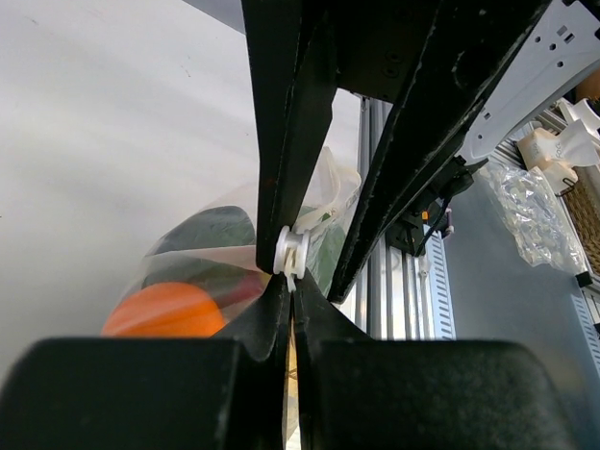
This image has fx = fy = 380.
the spot at pixel 65,252 range from camera: 34.2 centimetres
camera proximity the white zipper slider at 292,251 vs the spot at pixel 435,212: The white zipper slider at 292,251
estimated 3D distance, the spot at pixel 65,252 to the white zipper slider at 292,251: 30.5 centimetres
